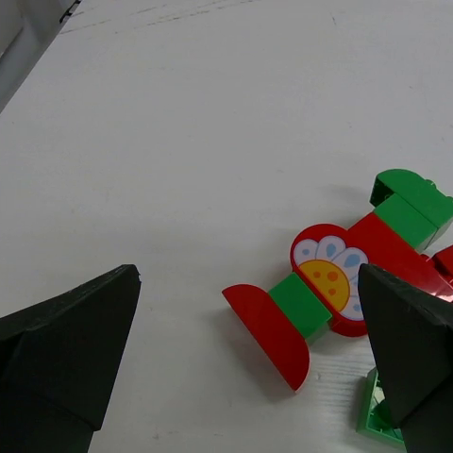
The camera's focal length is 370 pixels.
Question: If I nudge the green lego at (418, 231) horizontally to increase its separation from the gripper, does it move left or right?
Answer: right

Question: Were this image turned on its side clockwise, would the green brick at (293, 297) be shown above or below the green lego at (418, 231)?
Answer: above

